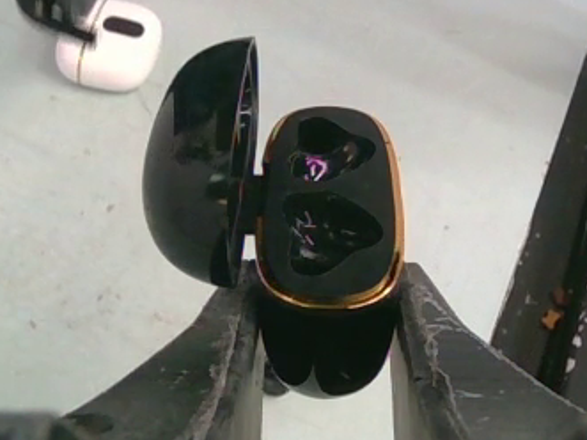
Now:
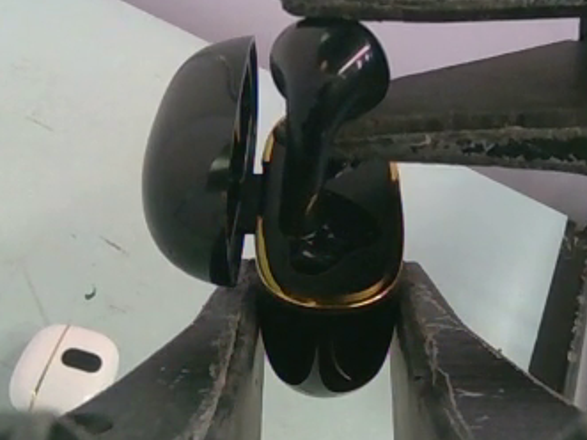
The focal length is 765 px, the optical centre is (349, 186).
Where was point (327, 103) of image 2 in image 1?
moved
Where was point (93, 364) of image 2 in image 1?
[135, 30]
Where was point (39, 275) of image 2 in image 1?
out of view
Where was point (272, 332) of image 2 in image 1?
on the gripper
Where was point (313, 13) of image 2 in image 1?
moved
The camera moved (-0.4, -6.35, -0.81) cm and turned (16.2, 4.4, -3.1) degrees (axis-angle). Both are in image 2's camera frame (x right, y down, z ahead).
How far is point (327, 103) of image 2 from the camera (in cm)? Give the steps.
Match in image 1: it moved, so can't triangulate
Depth ~ 10.0 cm
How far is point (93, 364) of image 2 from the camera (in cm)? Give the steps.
Match in image 1: (135, 30)
Lens distortion: small
Corrected for the turn = (135, 30) rotated by (-16.2, -4.4, 3.1) degrees = (78, 234)
Disparity in y = 234 - 364 = -130 px
Pixels from centre = 234 - 186 = 48 px
Depth = (focal length * move down - pixels from centre * move ahead) / disparity = (765 * (-6.35) - 48 * (-0.81)) / (-130) = (-4857.75 - (-38.88)) / (-130) = -4818.87 / (-130) = 37.1 cm
